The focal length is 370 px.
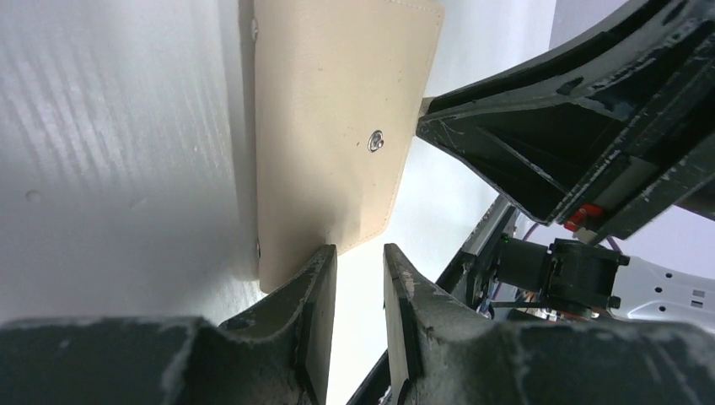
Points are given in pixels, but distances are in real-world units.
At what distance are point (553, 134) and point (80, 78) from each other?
158 mm

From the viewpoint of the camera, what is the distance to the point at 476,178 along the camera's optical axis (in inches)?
14.46

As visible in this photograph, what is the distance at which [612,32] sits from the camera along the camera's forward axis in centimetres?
14.2

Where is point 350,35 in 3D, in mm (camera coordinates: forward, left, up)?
(116, 4, 54)

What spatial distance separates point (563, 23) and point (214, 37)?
0.642 metres

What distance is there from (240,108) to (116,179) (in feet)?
0.134

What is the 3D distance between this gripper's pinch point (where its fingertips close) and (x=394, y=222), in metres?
0.077

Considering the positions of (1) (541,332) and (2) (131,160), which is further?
(2) (131,160)

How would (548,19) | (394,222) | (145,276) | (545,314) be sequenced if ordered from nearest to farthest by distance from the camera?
(145,276), (394,222), (545,314), (548,19)

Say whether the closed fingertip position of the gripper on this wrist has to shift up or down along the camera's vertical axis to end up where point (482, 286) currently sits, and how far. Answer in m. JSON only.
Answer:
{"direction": "down", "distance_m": 0.081}

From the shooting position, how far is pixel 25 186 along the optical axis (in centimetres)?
7.3

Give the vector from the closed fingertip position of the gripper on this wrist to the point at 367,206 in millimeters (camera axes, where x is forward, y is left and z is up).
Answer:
(14, -4, 17)

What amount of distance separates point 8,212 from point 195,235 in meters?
0.043

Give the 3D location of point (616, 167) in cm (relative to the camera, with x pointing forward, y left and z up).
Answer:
(13.5, -9.5, 1.4)

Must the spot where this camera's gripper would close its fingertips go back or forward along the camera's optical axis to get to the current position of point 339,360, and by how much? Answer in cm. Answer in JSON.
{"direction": "forward", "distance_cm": 5.2}

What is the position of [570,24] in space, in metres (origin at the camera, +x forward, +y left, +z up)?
(0.570, -0.328, 0.284)

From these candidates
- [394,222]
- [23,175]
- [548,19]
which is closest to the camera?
[23,175]

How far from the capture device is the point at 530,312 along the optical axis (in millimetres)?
452

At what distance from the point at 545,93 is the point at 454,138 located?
48mm

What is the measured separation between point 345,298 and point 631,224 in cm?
13.2

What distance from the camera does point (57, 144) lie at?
76 mm

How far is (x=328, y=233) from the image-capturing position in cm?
14.5

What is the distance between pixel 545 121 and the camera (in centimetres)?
15.0

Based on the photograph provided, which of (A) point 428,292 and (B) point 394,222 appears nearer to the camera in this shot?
(A) point 428,292

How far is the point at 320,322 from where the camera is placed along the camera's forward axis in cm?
10.0

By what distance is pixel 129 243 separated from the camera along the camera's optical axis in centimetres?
9.3

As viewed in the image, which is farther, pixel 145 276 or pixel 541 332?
pixel 145 276
